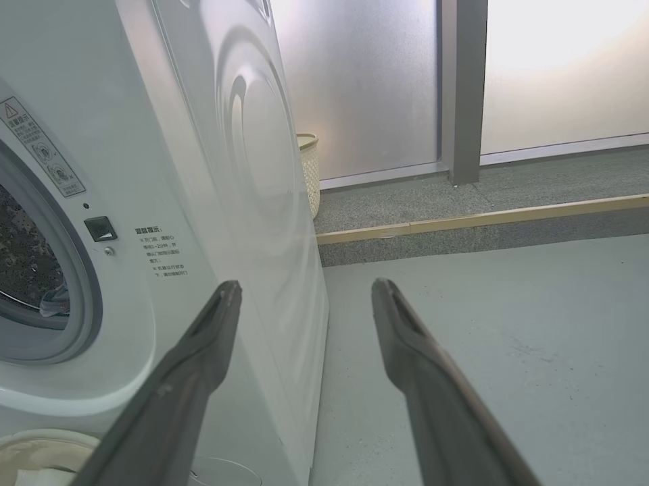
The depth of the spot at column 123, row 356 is 37.2 cm.
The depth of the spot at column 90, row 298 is 32.6 cm.
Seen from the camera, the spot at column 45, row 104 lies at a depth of 21.6 cm.
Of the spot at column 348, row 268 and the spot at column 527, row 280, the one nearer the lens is the spot at column 527, row 280.
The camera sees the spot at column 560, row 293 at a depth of 81.5 cm.
